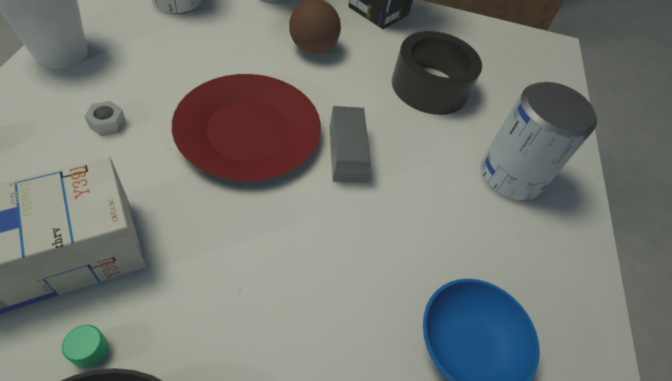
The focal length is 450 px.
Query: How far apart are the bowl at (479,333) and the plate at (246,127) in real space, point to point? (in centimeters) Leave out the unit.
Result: 31.8
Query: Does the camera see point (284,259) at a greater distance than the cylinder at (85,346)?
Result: yep
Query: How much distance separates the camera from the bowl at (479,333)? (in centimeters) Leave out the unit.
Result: 39.8
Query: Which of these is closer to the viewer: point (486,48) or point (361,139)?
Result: point (361,139)
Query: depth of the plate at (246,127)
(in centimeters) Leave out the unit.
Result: 50.5
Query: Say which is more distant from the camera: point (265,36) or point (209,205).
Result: point (265,36)
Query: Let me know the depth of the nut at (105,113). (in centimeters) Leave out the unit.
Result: 48.7
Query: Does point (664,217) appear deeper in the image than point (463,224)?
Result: yep
